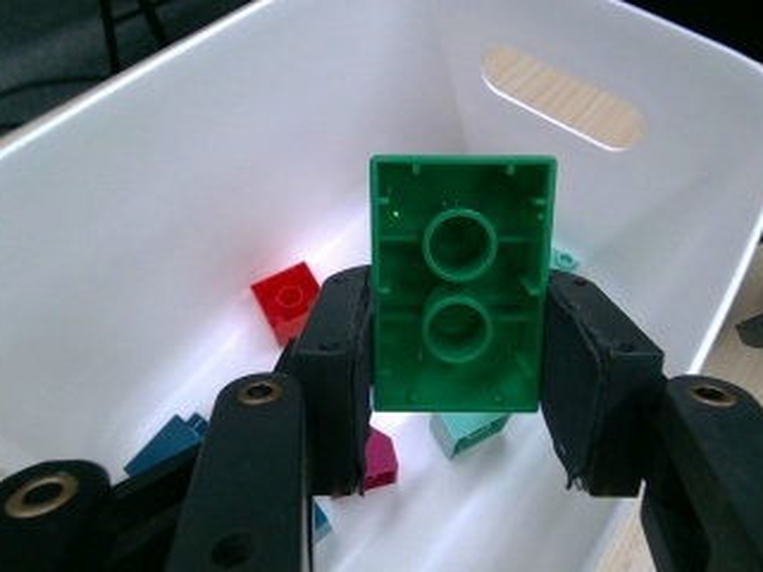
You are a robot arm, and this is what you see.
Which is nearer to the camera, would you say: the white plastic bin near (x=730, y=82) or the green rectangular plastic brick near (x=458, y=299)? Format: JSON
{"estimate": "green rectangular plastic brick"}
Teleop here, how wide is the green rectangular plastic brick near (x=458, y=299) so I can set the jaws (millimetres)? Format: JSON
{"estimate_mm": 33}
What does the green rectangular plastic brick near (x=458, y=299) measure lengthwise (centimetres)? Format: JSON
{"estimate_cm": 5.0}
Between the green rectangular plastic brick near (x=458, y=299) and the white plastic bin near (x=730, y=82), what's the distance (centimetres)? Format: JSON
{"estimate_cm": 16.6}
